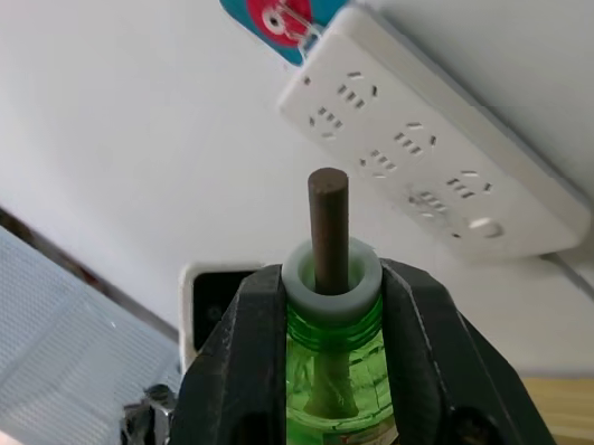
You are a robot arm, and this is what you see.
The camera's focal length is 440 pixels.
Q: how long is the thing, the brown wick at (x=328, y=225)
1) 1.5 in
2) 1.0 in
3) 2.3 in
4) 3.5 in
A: 2
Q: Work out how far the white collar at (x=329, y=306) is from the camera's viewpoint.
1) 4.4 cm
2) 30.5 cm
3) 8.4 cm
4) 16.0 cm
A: 3
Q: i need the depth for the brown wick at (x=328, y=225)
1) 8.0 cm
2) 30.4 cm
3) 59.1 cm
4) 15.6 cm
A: 1
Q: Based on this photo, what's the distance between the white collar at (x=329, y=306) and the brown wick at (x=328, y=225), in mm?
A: 16 mm
